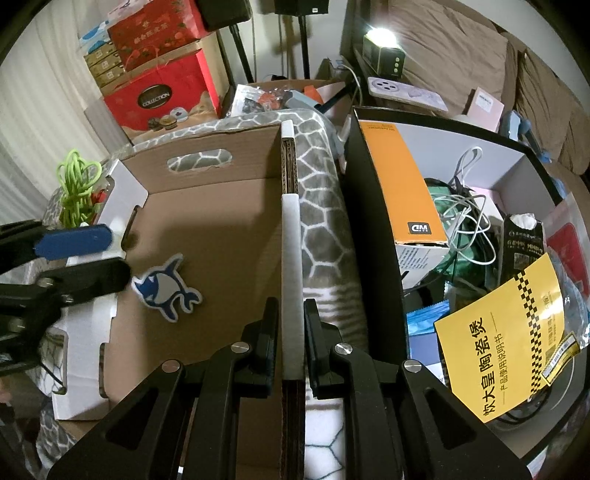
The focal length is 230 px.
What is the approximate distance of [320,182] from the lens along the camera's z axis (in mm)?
207

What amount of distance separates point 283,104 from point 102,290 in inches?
24.06

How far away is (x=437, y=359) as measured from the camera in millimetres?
128

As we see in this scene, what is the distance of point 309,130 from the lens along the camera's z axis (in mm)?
246

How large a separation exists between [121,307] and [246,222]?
13.9cm

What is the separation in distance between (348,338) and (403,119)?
0.680 feet

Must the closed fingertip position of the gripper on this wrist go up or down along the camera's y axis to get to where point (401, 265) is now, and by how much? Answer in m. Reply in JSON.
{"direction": "up", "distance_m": 0.024}

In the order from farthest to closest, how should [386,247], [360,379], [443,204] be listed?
[443,204], [386,247], [360,379]

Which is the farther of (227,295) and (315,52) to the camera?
(315,52)

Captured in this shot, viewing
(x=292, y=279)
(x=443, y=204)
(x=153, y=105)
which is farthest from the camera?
(x=153, y=105)

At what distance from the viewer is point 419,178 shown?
0.464 feet

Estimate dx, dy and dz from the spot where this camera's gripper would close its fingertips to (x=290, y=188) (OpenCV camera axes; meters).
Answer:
(-0.001, -0.070, 0.003)

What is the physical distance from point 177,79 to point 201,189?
500 millimetres

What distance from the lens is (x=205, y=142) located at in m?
0.170

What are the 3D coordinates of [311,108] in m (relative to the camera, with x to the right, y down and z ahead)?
(0.054, -0.343, 0.493)

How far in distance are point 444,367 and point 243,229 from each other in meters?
0.197

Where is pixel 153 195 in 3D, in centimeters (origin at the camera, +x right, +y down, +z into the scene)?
(-15.0, -5.5, 21.5)

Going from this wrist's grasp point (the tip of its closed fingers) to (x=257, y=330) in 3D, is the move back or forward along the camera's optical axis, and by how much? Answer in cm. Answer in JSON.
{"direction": "back", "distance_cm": 3.8}

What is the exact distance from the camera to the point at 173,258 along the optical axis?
0.176 meters

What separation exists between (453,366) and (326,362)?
12.5 centimetres

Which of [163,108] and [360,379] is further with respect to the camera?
[163,108]

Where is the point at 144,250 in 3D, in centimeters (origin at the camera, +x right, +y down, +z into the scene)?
(-13.7, 0.4, 18.4)

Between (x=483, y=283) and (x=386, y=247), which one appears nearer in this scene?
(x=386, y=247)

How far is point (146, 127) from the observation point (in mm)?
547

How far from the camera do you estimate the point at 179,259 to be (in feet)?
0.573

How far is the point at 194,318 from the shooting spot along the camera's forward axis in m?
0.151

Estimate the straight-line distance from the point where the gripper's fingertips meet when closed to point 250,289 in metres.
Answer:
0.042
